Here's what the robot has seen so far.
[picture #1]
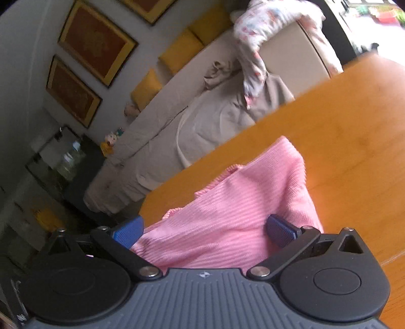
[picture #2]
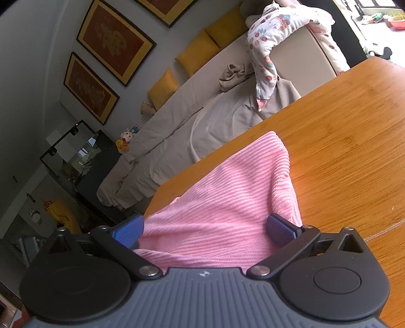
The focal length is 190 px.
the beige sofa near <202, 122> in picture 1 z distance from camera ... 0.92 m.
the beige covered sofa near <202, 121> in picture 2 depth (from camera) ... 1.09 m.
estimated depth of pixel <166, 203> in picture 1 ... 0.35 m.
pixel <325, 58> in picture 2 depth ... 0.52 m.
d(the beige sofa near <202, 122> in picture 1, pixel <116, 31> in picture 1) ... 1.45 m.
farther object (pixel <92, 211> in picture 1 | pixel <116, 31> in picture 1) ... Pixel <92, 211> in picture 1.
